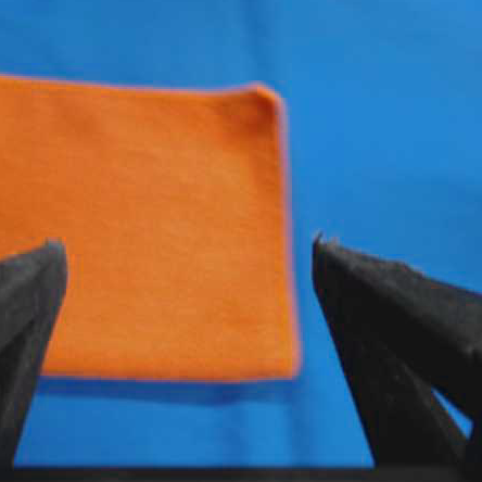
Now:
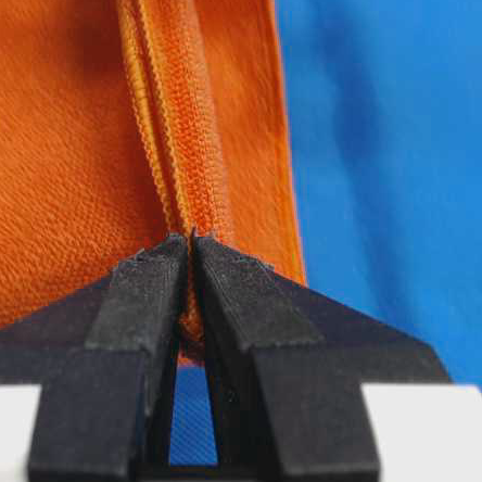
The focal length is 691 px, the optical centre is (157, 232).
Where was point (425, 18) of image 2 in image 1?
[334, 152]
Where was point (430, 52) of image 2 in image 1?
[334, 177]
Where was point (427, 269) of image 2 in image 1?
[311, 328]
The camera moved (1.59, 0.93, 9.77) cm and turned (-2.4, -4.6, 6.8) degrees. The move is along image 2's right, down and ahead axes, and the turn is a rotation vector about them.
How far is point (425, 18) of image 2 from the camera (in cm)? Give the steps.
Match in image 1: (334, 152)
Lens distortion: small
Without the rotation = (334, 152) rotated by (2.4, 4.6, -6.8) degrees = (383, 96)
Disparity in y = 96 − 18 = 78 px
Pixels from centre = 96 − 232 = -136 px
Depth = (focal length × move down − pixels from centre × move ahead) ÷ disparity = (691 × 0.93 − (-136) × 9.77) ÷ 78 = (642.63 − (-1328.72)) ÷ 78 = 1971.35 ÷ 78 = 25.3 cm
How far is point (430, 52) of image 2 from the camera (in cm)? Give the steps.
Match in image 1: (334, 177)
Lens distortion: small
Without the rotation = (334, 177) rotated by (2.4, 4.6, -6.8) degrees = (386, 122)
Disparity in y = 122 − 52 = 70 px
Pixels from centre = 122 − 232 = -110 px
Depth = (focal length × move down − pixels from centre × move ahead) ÷ disparity = (691 × 0.93 − (-110) × 9.77) ÷ 70 = (642.63 − (-1074.7)) ÷ 70 = 1717.33 ÷ 70 = 24.5 cm
